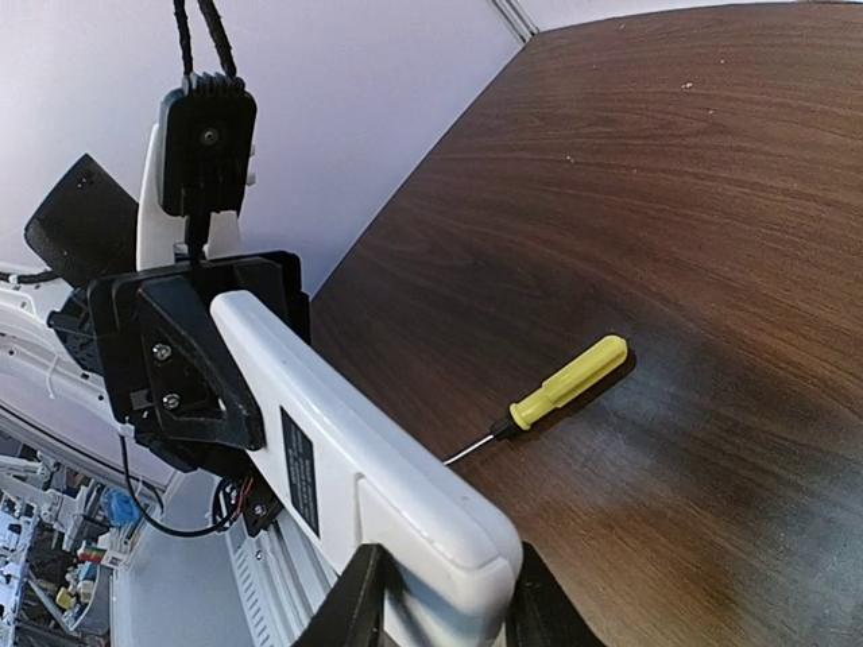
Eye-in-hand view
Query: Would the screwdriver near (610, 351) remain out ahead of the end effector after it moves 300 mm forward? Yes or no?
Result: No.
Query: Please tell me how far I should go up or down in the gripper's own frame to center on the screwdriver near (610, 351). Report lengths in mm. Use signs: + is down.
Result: 32
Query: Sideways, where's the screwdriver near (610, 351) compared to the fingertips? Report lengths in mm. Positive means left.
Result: -99
